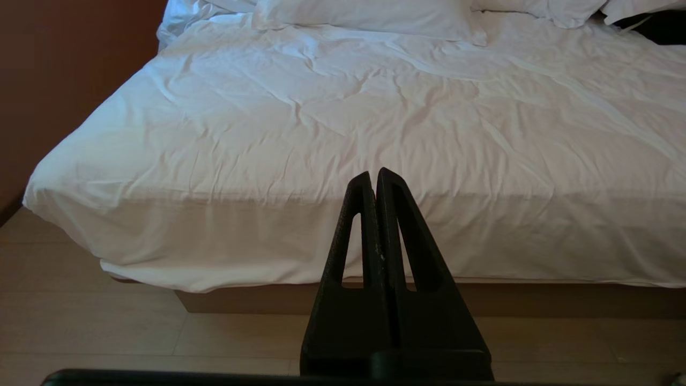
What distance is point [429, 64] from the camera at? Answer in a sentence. The camera is separated from point [429, 64] by 99.1 cm.
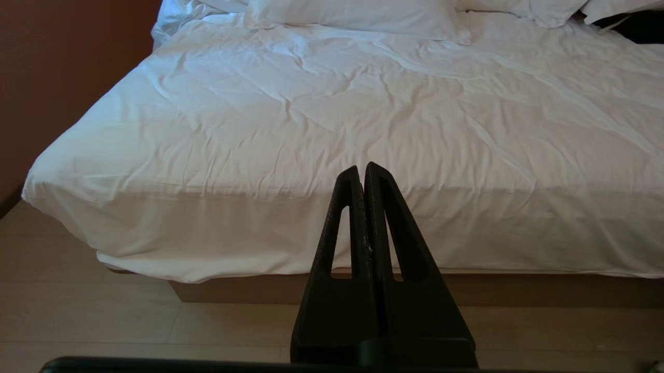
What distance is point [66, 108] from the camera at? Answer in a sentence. The camera is separated from point [66, 108] by 170.6 cm.
